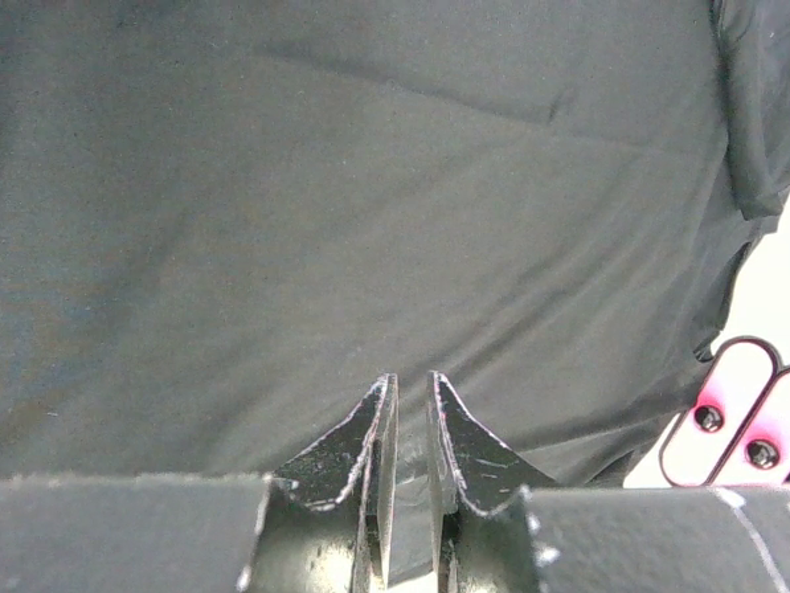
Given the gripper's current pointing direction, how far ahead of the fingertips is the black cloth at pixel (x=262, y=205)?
About 9.9 centimeters.
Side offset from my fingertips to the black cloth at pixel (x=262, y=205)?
6.4 centimeters left.
